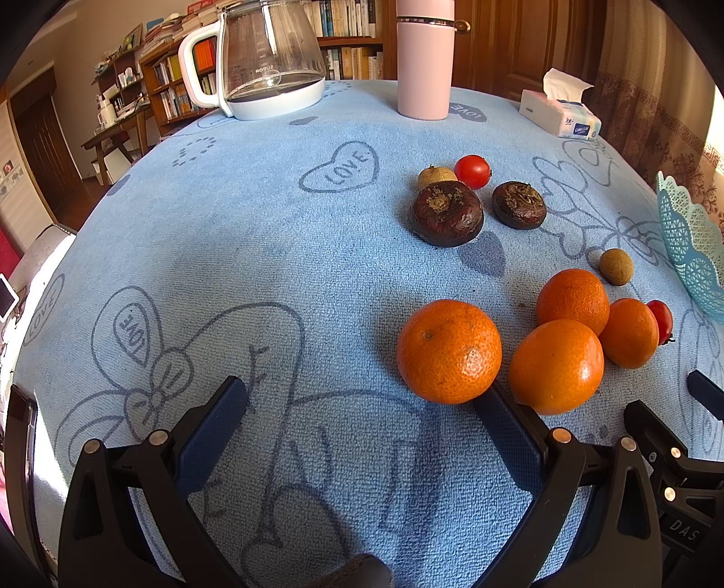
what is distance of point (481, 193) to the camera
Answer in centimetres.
18.2 centimeters

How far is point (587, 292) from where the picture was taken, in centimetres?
9.2 centimeters

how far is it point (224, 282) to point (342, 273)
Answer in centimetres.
6.6 centimeters

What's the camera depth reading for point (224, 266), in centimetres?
14.7 centimeters

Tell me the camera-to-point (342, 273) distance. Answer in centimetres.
14.2 centimeters

